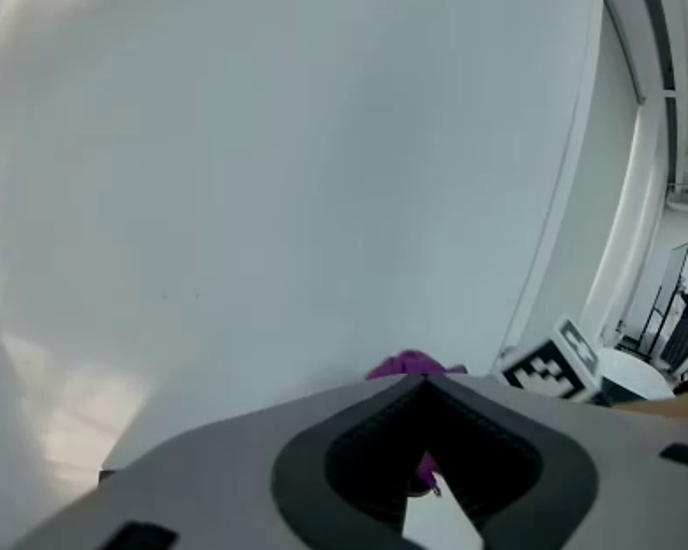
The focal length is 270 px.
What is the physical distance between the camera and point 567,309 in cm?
133.5

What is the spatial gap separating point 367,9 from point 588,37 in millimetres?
662

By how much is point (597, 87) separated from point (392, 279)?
58.61 inches

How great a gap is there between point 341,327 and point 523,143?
44.0 cm

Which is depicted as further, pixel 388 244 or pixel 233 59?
pixel 388 244

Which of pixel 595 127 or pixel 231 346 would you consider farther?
pixel 595 127

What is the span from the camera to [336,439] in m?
0.06

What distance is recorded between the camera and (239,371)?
0.32 metres

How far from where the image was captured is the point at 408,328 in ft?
1.34

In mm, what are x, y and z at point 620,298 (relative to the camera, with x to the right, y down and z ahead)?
(2535, 312, 1647)

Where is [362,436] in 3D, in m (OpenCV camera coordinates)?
(0.003, 0.047, 0.073)

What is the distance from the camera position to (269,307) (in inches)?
12.01

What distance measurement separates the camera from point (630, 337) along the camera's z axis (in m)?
2.44

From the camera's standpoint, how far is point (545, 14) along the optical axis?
0.27 m

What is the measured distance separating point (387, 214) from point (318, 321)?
0.16 metres

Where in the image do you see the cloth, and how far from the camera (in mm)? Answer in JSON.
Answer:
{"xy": [415, 362], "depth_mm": 284}

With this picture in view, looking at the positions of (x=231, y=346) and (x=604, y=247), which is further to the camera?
(x=604, y=247)

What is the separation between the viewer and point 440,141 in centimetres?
30.7
